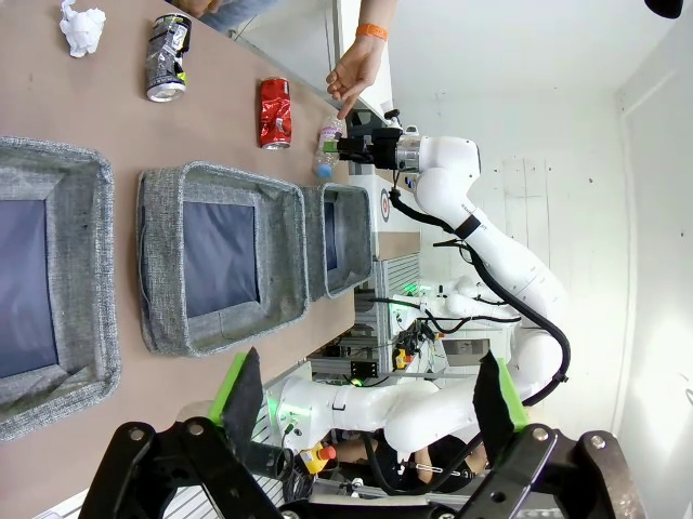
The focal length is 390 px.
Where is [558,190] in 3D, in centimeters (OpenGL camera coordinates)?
(186.4, 67.4, -316.1)

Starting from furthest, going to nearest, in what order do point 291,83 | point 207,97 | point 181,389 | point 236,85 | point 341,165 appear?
point 341,165
point 291,83
point 236,85
point 207,97
point 181,389

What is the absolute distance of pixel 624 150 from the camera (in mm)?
2849

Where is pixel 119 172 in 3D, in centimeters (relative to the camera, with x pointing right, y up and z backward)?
(-26.5, 10.7, -38.7)

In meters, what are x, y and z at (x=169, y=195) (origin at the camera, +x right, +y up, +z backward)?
(-0.194, 0.075, -0.385)

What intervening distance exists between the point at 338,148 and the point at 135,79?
1.619ft

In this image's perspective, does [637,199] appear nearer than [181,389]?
No

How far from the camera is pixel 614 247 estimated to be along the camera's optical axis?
2987 millimetres

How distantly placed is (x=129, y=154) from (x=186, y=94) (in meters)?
0.141

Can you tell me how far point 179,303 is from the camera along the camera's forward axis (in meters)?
0.389

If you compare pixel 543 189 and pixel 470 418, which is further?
pixel 543 189

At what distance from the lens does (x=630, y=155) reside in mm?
2767

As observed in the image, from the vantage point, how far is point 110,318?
307 millimetres

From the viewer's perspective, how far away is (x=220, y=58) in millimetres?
545

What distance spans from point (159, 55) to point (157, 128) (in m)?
0.095

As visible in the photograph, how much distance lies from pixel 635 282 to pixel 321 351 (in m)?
2.788

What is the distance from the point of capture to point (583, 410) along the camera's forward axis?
3180 millimetres

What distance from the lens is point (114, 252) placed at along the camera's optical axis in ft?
1.259

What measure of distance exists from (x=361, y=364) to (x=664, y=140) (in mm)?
2702

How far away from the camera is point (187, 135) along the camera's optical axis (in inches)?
19.37

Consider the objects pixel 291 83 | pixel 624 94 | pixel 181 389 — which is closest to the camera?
pixel 181 389

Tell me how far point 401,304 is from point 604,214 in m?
2.352

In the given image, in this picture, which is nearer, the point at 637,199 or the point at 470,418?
the point at 470,418
